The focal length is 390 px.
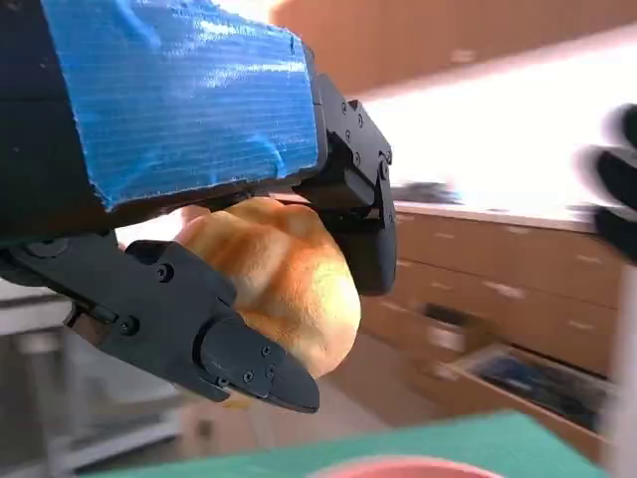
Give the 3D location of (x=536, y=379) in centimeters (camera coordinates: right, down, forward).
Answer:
(72.4, 45.6, 127.5)

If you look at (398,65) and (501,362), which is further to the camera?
(398,65)

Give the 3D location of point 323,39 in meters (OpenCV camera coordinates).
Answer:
(0.043, -1.273, 2.446)

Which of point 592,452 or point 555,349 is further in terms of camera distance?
point 555,349

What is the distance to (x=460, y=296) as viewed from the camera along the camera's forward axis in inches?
66.38

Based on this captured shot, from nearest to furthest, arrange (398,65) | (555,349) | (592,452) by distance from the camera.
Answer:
1. (592,452)
2. (555,349)
3. (398,65)

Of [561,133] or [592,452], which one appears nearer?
[592,452]

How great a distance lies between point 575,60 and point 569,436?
134.8cm

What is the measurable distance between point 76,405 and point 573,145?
1851 millimetres

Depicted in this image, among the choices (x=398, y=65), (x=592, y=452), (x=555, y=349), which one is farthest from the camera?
(x=398, y=65)

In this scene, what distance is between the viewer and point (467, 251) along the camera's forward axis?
1.679 m

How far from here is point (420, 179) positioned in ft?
6.673

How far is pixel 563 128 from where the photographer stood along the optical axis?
5.092ft

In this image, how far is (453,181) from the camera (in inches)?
75.12

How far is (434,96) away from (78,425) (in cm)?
192.4

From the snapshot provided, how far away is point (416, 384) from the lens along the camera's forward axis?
173.0cm

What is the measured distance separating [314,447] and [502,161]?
167.3cm

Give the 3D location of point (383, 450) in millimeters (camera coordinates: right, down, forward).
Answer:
(68, 214, 398)

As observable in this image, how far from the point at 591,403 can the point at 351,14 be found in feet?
7.194

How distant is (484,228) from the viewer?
1629 millimetres

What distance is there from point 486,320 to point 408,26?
4.829 ft

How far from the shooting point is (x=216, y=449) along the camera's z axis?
1279 mm

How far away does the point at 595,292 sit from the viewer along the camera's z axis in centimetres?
127.3
